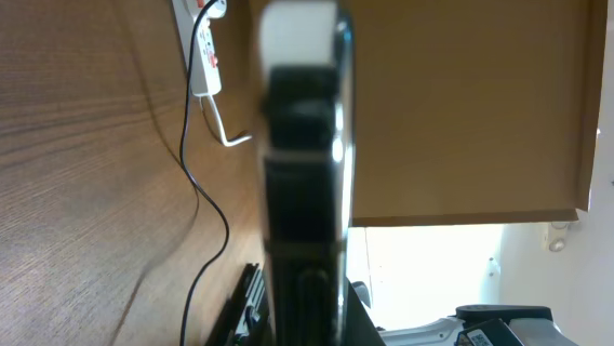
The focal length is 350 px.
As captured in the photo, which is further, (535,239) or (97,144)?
(535,239)

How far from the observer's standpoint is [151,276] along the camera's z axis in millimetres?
376

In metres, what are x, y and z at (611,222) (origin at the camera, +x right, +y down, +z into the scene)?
(2.035, 0.329, 2.236)

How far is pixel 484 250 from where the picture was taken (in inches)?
98.68

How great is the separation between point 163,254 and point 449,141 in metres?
0.706

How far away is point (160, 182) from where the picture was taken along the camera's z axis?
1.335 feet

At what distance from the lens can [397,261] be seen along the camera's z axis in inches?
104.00

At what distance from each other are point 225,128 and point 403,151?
0.470 meters

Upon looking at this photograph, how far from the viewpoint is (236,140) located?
654mm

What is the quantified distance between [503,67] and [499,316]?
22.26 inches

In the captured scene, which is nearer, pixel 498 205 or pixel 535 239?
pixel 498 205

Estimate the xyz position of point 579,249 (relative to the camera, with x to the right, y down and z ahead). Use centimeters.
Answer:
(189.7, 53.0, 233.7)

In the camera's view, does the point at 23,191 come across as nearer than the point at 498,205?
Yes

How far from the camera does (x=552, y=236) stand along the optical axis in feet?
7.655

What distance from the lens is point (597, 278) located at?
2368 mm

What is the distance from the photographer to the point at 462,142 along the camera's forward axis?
850mm

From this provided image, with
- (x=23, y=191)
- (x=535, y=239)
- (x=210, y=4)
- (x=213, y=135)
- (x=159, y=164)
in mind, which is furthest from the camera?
(x=535, y=239)

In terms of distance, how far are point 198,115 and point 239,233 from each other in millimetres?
231

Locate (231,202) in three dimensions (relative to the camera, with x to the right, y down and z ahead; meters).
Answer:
(-0.129, 0.051, 0.616)

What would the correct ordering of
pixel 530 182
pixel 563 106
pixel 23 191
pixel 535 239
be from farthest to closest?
pixel 535 239, pixel 530 182, pixel 563 106, pixel 23 191

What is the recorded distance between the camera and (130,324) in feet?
1.104

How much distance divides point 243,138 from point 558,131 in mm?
736

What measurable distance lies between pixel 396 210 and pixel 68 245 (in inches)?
31.08
